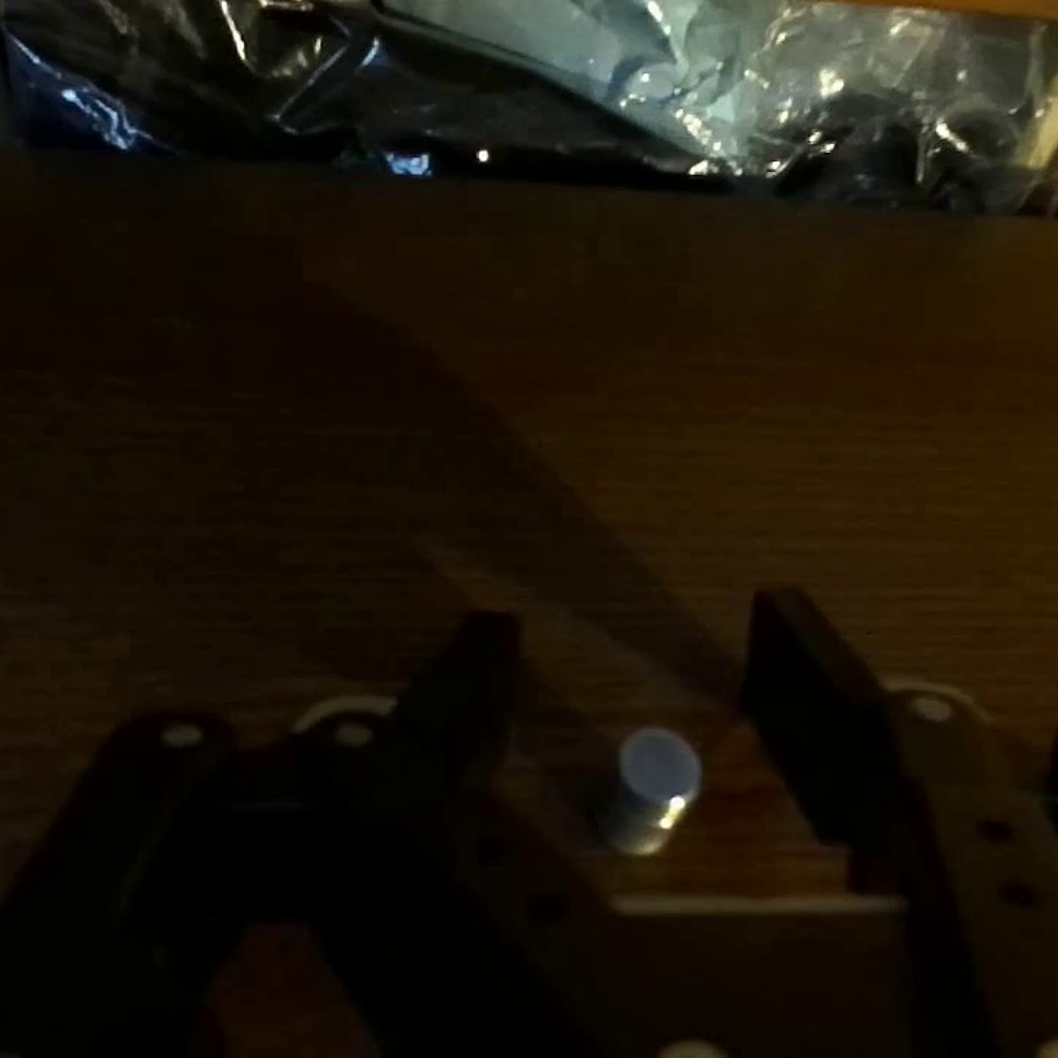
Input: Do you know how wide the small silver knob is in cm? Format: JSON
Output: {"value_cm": 1.1}
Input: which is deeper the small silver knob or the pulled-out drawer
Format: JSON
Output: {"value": "pulled-out drawer"}
